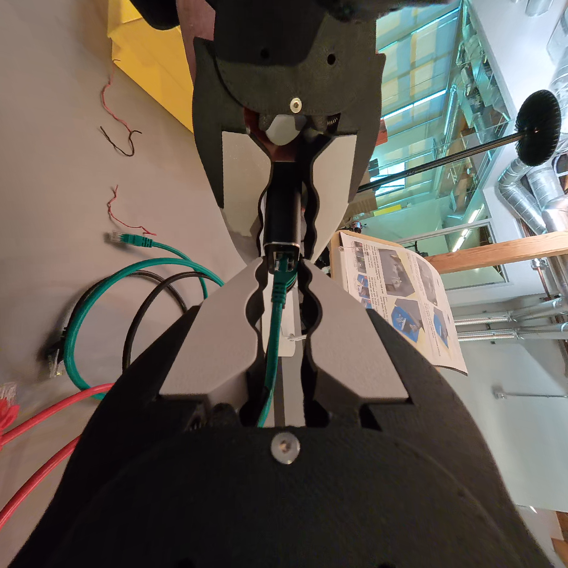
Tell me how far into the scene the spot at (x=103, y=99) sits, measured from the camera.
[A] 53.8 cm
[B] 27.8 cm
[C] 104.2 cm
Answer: B
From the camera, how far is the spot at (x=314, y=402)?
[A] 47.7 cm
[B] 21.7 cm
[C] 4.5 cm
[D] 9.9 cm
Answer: A
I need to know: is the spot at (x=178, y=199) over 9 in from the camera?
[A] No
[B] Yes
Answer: B
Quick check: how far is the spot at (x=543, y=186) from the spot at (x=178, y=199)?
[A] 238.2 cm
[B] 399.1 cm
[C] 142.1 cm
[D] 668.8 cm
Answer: B
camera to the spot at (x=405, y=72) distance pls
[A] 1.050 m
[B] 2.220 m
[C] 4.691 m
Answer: C
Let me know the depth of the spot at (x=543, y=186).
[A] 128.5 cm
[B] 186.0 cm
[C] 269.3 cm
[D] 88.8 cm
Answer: C
